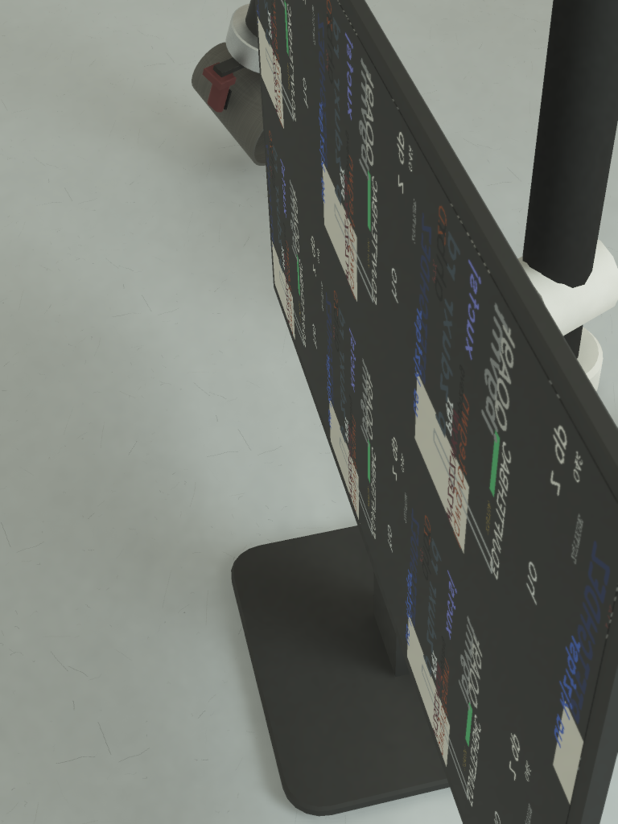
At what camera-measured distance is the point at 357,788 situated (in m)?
0.800

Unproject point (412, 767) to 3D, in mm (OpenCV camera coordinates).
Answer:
(65, 224, 810)

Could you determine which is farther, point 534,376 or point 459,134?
point 459,134

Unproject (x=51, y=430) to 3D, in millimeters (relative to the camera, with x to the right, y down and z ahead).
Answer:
(-212, 16, 1053)

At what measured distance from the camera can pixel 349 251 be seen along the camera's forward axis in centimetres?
69.5

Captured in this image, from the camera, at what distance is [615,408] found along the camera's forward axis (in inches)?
41.36

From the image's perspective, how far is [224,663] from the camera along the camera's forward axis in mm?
883

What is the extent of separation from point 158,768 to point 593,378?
46.5 cm

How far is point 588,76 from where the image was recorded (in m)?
0.848

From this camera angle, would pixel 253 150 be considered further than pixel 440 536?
Yes

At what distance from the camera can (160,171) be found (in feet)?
4.340

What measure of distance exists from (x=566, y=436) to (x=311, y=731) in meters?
0.472

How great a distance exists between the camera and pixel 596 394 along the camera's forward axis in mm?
399

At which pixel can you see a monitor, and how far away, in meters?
(426, 467), 0.612 meters

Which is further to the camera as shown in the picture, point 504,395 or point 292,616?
point 292,616

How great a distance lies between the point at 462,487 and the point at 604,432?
16.9cm

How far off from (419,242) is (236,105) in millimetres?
732

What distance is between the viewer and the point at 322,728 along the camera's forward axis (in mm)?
832
